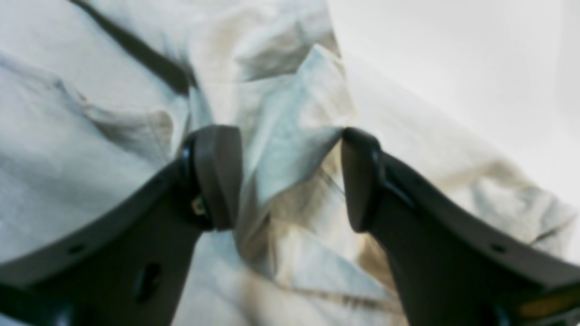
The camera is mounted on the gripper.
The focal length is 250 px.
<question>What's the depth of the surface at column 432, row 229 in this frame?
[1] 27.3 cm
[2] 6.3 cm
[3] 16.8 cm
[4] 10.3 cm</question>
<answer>2</answer>
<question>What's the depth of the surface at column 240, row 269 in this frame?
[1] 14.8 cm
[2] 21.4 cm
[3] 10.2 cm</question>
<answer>1</answer>
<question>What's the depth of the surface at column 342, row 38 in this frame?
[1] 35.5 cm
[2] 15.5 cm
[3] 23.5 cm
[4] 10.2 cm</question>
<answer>2</answer>
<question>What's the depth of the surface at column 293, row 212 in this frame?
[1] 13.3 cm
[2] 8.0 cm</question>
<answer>1</answer>
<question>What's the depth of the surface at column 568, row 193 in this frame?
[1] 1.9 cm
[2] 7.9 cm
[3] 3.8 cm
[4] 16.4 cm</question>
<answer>4</answer>
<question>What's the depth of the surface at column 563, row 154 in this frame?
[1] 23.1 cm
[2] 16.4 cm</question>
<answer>2</answer>
